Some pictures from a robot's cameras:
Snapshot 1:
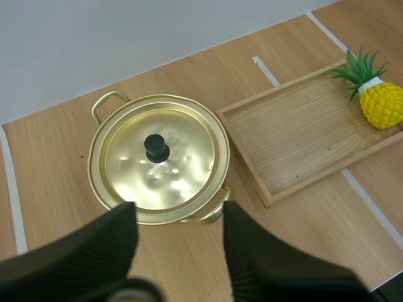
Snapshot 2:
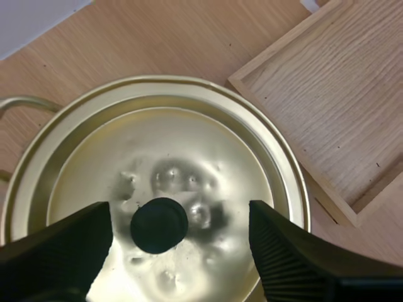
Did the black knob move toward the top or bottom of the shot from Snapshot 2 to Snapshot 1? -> top
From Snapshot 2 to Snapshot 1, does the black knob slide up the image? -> yes
